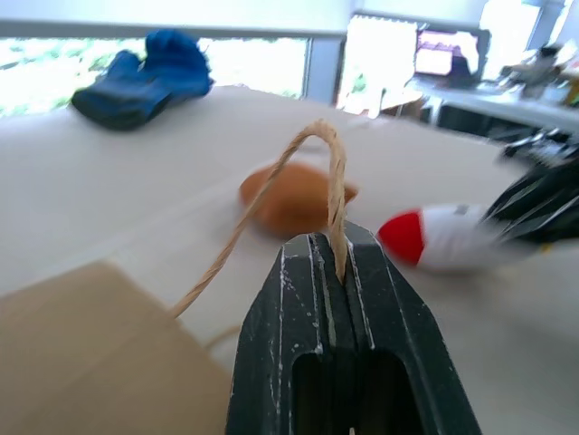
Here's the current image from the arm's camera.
Of the two, point (427,341) and the white rocket plush toy at (442,238), the one nearest the camera is point (427,341).
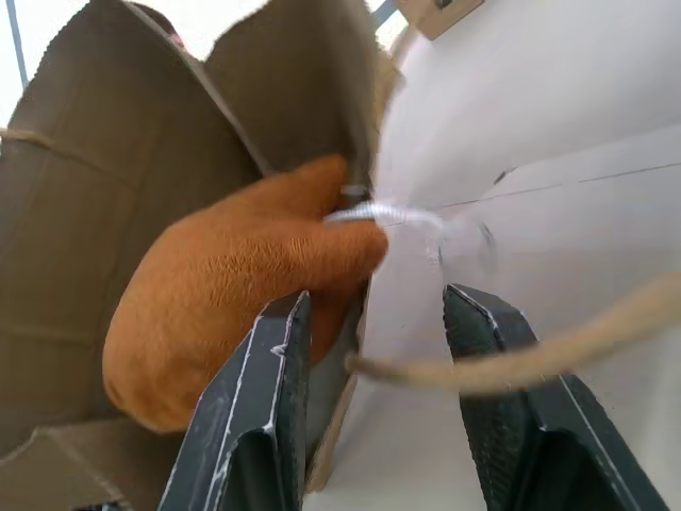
Of the two, point (256,298) and point (299,197), the one nearest the camera is point (256,298).
